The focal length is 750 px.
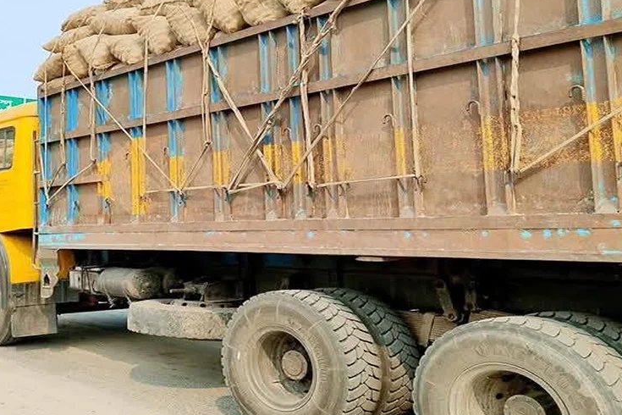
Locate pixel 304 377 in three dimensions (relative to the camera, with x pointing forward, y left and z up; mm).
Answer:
(4330, 44, -962)

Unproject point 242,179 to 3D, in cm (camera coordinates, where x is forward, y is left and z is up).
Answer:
(468, 43, 17)

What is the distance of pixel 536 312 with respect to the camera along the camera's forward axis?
3.78 metres

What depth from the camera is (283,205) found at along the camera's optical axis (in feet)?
14.6

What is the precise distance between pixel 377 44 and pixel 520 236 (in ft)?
4.34

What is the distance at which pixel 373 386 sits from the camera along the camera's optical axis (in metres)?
4.06

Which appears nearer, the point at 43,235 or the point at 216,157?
the point at 216,157

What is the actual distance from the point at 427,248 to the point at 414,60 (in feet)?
3.13

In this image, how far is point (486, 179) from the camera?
3544 millimetres

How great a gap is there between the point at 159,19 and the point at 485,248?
305 cm

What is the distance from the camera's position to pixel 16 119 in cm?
690

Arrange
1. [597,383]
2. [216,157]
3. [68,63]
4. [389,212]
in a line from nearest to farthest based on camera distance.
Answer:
[597,383]
[389,212]
[216,157]
[68,63]

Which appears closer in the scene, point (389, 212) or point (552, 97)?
point (552, 97)

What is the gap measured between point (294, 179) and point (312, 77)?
604mm

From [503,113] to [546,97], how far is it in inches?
8.2

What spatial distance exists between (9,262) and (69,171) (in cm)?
133

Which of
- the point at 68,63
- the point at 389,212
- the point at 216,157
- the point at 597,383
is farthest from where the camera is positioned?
the point at 68,63

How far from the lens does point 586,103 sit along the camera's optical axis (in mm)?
3248

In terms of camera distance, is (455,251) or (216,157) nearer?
(455,251)

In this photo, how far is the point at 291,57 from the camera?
14.5 feet

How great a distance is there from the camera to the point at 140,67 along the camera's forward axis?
5.40m

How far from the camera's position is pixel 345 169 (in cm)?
416

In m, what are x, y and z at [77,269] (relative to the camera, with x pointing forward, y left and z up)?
(6.30, 2.01, -0.54)
